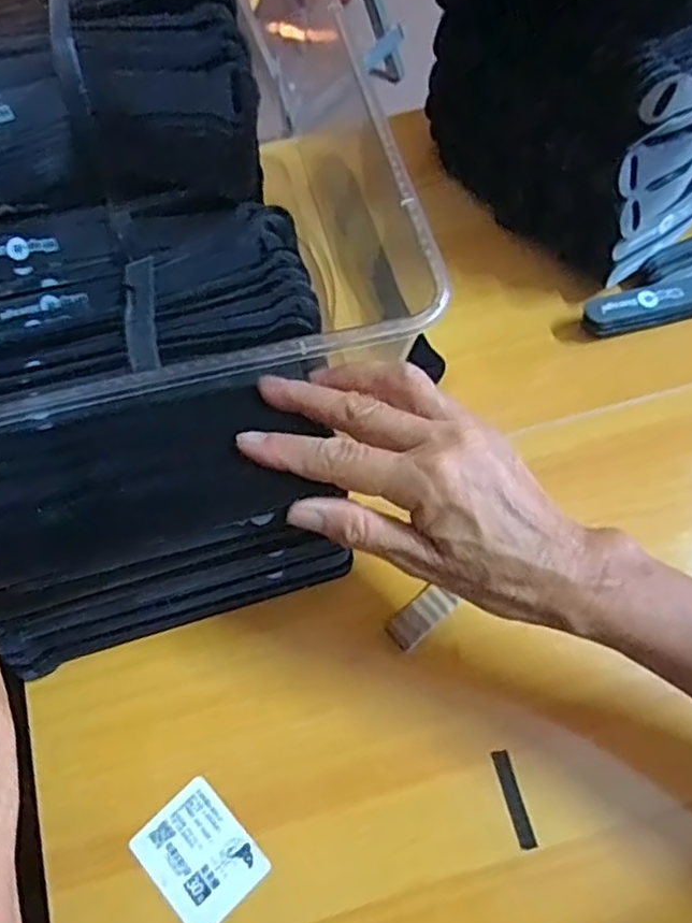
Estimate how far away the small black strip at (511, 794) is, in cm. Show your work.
Opposite edges: (497, 750), (530, 850)
Physical size ≈ 5.5 cm
Size in pixels = √((530 - 497)² + (850 - 750)²) = 105 px
Focal length ≈ 700 px
Distance = focal length × physical size / size in pixels = 700 × 5.5 / 105 = 36.7 cm
